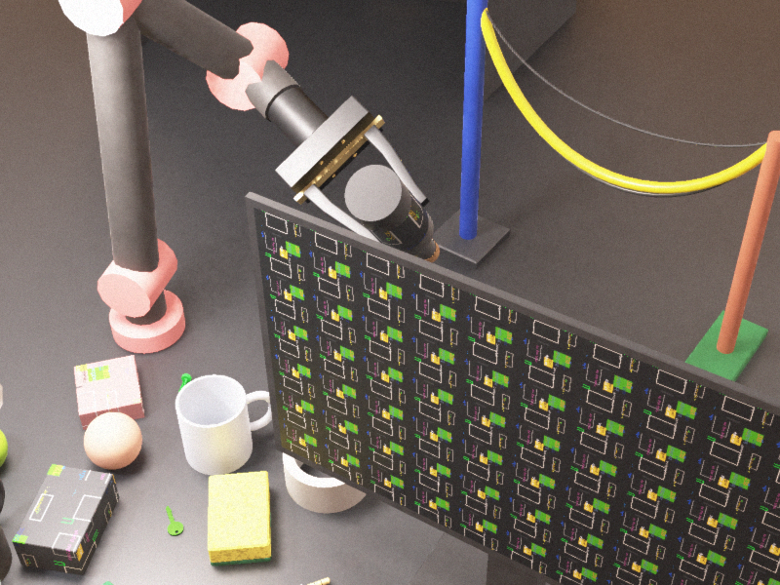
<question>Depth of the spot at pixel (724, 370) from the viewer? Roughly is fine.</question>
<answer>1.5 m</answer>
<question>From where this photo was taken, how far away is the box seen at (66, 520)? Roughly is fine.</question>
<answer>1.3 m</answer>
<question>need distance the sponge seen at (239, 519) to the bottle seen at (391, 212)
Roughly is fine.</question>
<answer>0.4 m</answer>
<question>How far from the camera would you say the mug seen at (213, 409) is? Roughly is fine.</question>
<answer>1.4 m</answer>
<question>ok so the spot at pixel (255, 47) and the bottle seen at (391, 212), which one is further away from the camera in this shot</question>
<answer>The spot at pixel (255, 47)</answer>
<question>So how far away from us is the sponge seen at (239, 519) in this picture? Roughly is fine.</question>
<answer>1.3 m</answer>
